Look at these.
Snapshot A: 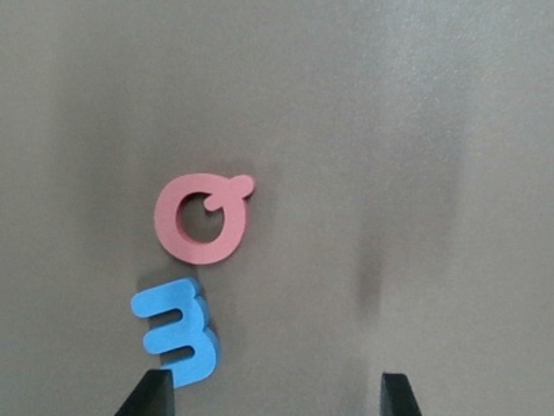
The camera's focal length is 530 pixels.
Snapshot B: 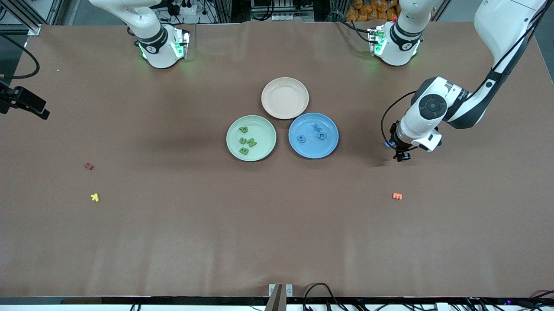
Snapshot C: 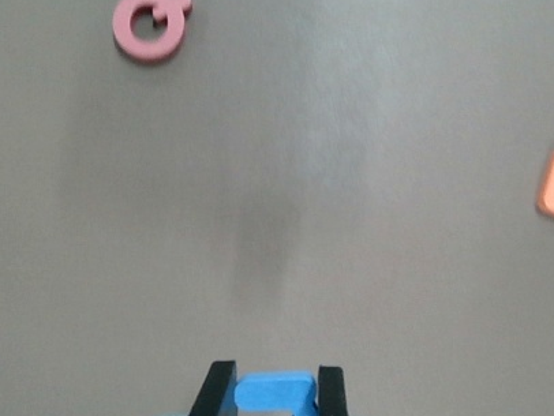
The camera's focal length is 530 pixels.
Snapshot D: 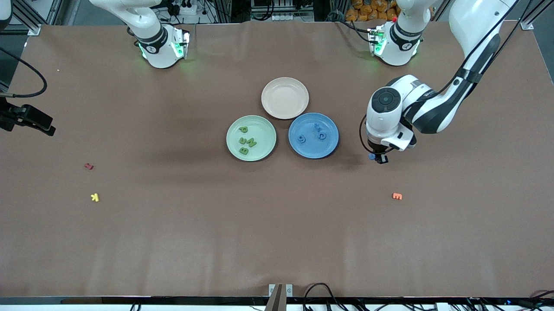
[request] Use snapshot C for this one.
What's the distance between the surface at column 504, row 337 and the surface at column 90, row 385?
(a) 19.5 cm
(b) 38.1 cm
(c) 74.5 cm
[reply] (a)
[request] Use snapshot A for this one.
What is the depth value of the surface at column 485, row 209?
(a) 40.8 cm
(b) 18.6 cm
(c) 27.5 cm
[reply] (b)
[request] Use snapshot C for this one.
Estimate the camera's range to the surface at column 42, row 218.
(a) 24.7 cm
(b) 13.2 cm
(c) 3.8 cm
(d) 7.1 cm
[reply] (a)
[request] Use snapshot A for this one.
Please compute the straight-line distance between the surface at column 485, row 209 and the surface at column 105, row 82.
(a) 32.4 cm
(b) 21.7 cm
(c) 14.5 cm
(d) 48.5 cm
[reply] (c)
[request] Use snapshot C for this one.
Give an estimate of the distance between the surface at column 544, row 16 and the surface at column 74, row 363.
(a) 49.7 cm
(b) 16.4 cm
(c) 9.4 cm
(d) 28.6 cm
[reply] (d)
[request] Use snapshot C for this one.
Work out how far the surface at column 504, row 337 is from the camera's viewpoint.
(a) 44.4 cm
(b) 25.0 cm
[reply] (b)
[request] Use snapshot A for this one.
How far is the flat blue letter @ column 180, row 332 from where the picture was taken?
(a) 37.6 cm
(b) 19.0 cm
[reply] (b)
